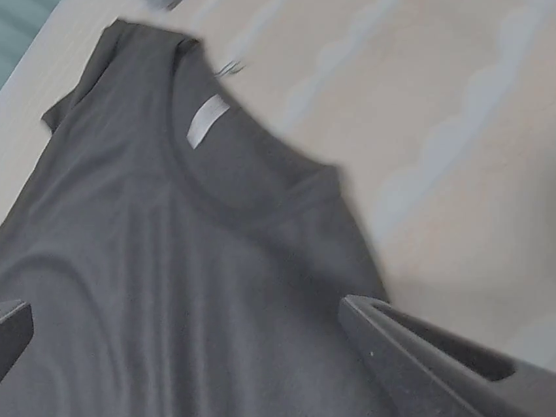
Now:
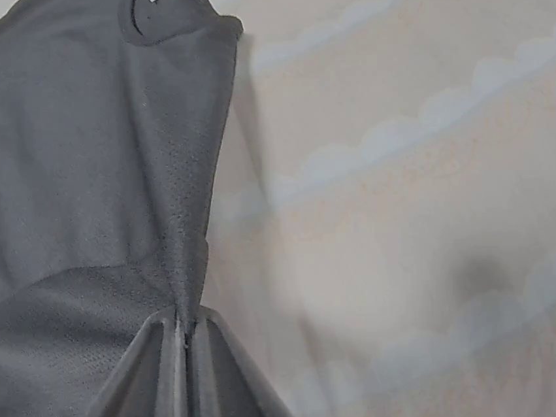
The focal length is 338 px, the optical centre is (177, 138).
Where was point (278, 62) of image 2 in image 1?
[412, 207]
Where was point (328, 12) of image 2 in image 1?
[440, 107]
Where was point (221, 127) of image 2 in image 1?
hidden
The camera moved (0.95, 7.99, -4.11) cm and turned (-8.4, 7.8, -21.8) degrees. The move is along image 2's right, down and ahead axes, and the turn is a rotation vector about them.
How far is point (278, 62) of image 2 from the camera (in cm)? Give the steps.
Same point in image 1: (412, 207)
Lens distortion: too large to triangulate
Depth ≈ 17.5 cm
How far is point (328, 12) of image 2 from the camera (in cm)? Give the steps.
Same point in image 1: (440, 107)
Lens distortion: too large to triangulate
Depth ≈ 17.8 cm
